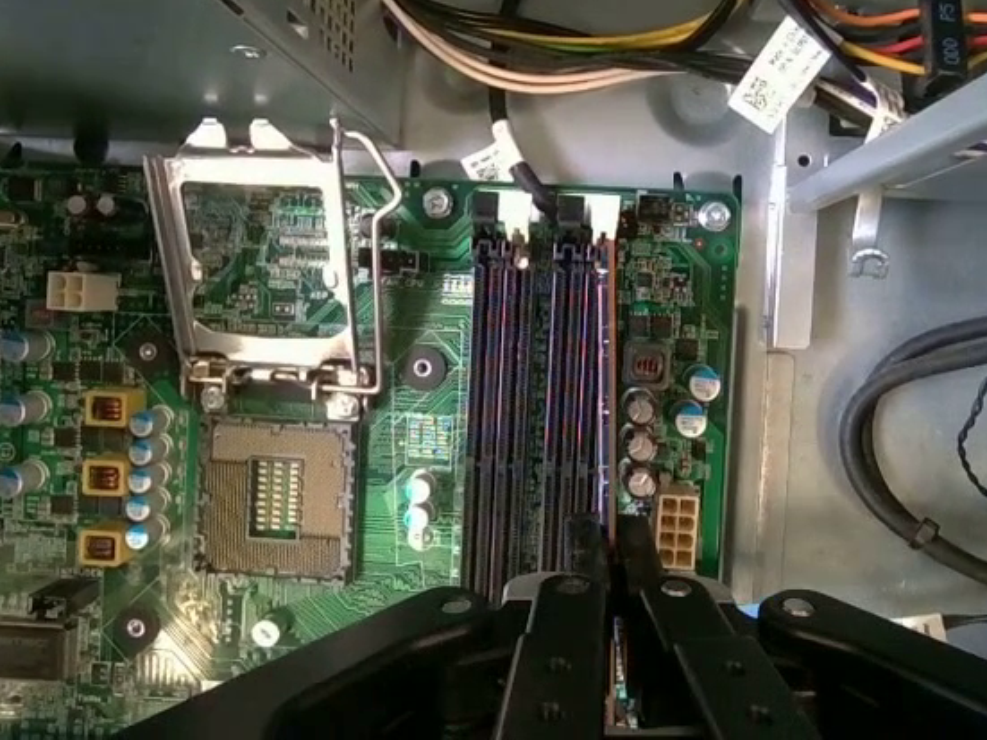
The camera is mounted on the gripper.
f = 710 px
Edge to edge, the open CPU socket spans 4.0 centimeters.
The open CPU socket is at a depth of 18.8 centimeters.
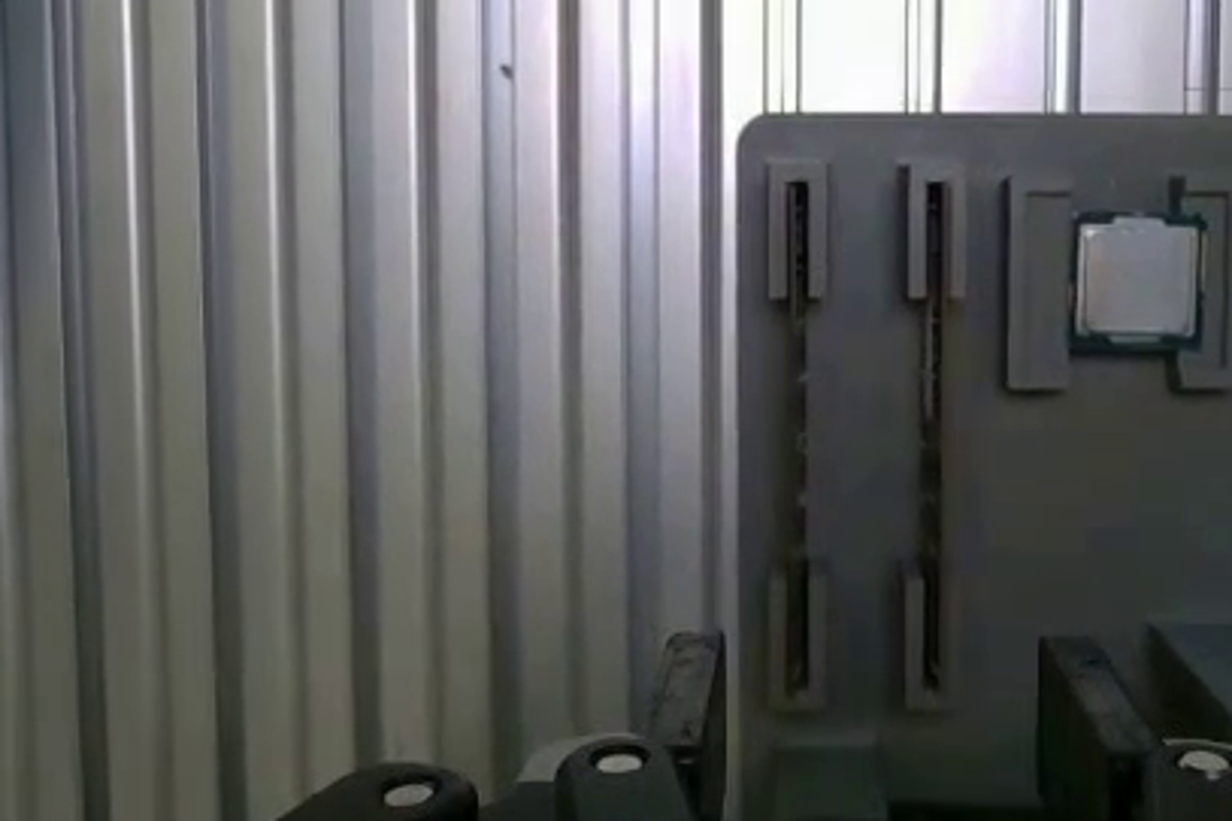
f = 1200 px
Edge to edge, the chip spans 3.3 centimeters.
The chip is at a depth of 31.9 centimeters.
